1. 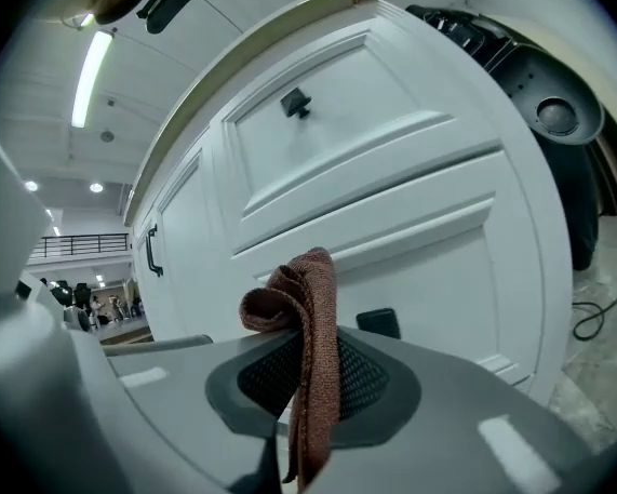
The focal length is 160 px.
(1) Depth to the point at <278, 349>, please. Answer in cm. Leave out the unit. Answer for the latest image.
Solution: 7.3
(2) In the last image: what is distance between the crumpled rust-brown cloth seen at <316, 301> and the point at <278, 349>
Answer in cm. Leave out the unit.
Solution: 3.4
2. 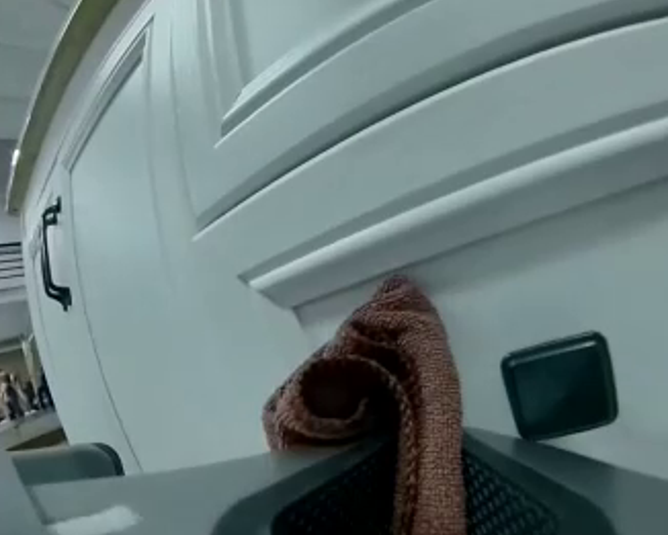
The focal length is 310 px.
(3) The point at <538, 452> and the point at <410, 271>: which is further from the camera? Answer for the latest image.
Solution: point at <410, 271>
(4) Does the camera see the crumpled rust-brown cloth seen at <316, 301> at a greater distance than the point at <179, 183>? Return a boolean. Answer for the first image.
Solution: false
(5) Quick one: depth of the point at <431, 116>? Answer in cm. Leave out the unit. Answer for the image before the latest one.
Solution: 8.9
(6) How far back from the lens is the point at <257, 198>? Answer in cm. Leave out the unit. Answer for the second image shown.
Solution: 13.5
